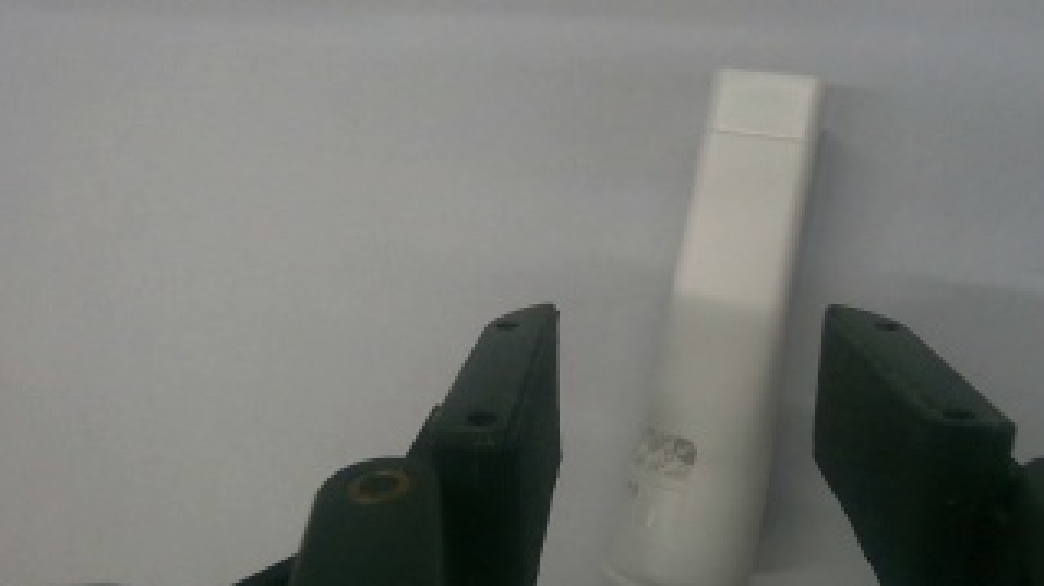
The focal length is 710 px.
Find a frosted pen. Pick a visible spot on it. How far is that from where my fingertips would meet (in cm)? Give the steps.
Where the fingertips would meet: at (671, 358), depth ~ 11.2 cm
Frosted pen: at (679, 561), depth ~ 11.2 cm
Forward = object depth - fingertip depth = 11.2 - 11.2 = 0.0 cm
Right of the fingertips ~ 0.1 cm
Down from the fingertips ~ 3.2 cm
Total distance = sqrt(forward**2 + right**2 + down**2) = sqrt(0.0**2 + 0.1**2 + 3.2**2) = 3.2 cm
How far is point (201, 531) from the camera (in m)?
0.161
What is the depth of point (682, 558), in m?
0.112
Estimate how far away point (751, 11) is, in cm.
14.2
